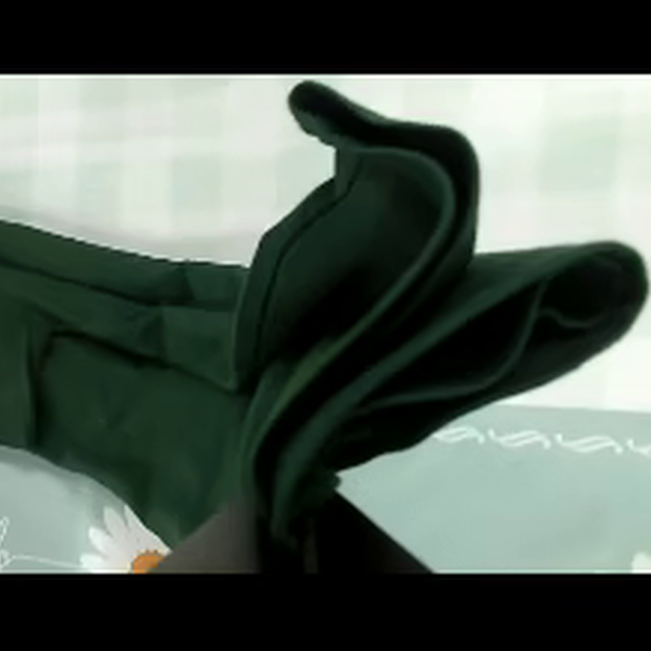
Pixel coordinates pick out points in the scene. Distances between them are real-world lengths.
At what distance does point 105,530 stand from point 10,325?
159 millimetres

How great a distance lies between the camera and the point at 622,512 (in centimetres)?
36.9

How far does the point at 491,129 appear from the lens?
0.403 metres

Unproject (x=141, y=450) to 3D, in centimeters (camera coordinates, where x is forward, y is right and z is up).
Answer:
(44.2, -12.2, -8.3)

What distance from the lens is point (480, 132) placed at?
0.405 m

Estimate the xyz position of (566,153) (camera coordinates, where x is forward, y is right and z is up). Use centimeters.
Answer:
(39.2, 13.2, 9.5)

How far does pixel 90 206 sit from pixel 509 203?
287mm

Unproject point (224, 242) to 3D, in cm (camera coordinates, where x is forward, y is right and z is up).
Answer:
(45.0, -6.7, 5.5)

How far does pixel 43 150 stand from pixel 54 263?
3.74 inches

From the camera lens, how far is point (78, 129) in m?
0.493

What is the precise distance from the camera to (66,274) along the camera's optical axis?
462 mm

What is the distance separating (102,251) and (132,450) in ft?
0.459

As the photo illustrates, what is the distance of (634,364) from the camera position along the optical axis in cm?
37.3

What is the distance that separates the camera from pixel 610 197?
383 mm

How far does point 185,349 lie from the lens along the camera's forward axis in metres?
0.434

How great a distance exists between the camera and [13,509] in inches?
18.93

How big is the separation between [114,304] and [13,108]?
187mm

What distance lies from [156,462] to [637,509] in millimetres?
284
